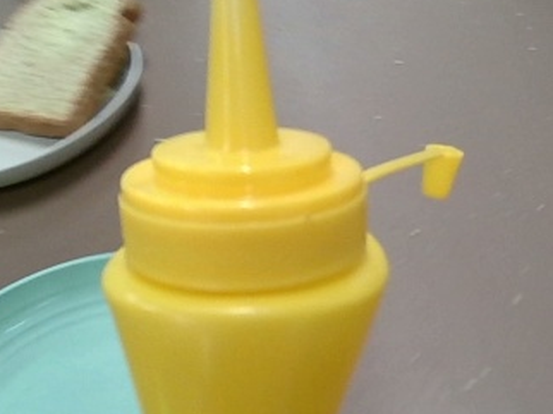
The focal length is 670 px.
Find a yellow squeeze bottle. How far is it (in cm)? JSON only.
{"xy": [246, 279], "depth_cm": 8.2}
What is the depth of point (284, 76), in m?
0.487
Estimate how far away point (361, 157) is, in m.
0.416
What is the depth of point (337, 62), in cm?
49.0
